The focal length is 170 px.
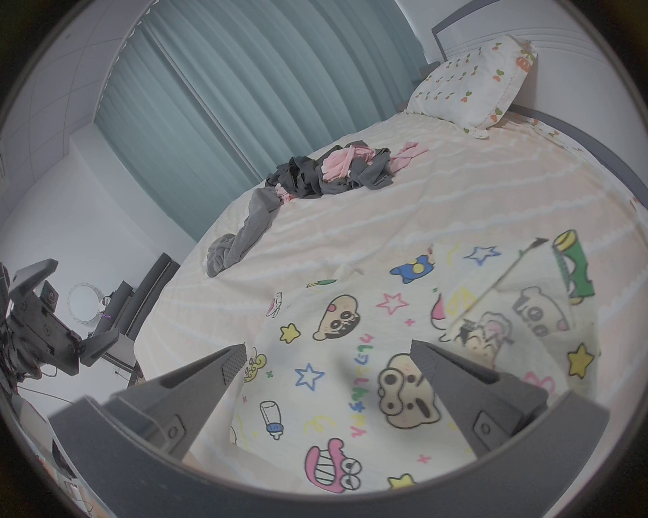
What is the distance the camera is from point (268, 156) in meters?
1.369

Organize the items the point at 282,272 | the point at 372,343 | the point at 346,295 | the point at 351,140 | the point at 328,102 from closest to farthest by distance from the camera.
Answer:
the point at 372,343, the point at 346,295, the point at 282,272, the point at 351,140, the point at 328,102

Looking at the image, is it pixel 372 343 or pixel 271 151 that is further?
pixel 271 151

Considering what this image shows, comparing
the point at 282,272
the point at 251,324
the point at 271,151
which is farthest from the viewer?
the point at 271,151

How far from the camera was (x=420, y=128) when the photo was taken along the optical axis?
0.455m

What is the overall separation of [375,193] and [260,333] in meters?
0.320

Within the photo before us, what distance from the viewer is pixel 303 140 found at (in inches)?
49.21

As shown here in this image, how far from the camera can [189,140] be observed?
1220mm

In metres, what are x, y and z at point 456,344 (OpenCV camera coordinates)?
(0.095, 0.060, 0.099)

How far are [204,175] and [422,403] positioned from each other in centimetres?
216.4

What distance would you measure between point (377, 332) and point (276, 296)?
149 mm

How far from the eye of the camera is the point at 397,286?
0.535ft

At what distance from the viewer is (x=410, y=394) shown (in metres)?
0.086

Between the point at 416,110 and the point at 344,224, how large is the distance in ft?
2.663

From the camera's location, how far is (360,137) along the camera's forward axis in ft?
2.491

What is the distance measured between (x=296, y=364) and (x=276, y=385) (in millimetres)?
29

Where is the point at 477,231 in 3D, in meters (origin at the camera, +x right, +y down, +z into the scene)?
(0.186, -0.034, 0.168)

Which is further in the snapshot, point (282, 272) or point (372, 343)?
point (282, 272)

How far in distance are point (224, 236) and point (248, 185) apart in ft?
4.249

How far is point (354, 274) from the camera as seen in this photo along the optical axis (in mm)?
210

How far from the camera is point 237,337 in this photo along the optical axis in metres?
0.268

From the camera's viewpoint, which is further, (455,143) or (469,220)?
(455,143)

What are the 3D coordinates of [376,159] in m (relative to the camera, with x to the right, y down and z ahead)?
(0.120, -0.228, 0.356)
